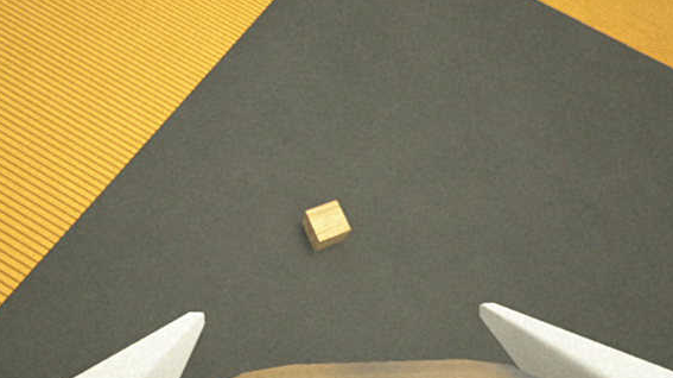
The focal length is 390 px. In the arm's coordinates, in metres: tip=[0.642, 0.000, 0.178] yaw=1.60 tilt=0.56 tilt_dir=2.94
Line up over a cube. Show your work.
Cube: at (325, 225)
Going straight down, the gripper lands at: (295, 343)
Error right in the image ≈ 0.024 m
Error up in the image ≈ 0.089 m
Image right, in the arm's axes = (cos(yaw), sin(yaw)) = (cos(1.60), sin(1.60)) = (-0.029, 1.000)
Image up, in the arm's axes = (-sin(yaw), cos(yaw)) = (-1.000, -0.029)
Move = error right * image right + error up * image up = 0.024 * (-0.029, 1.000) + 0.089 * (-1.000, -0.029) = (-0.090, 0.021) m
Goal = tip + move = (0.642, 0.000) + (-0.090, 0.021) = (0.552, 0.021) m
Length of the move = sqrt((-0.090)^2 + 0.021^2) = 0.092 m
Lined up before the move (within 0.02 m)? 0.092 >= 0.02, so no
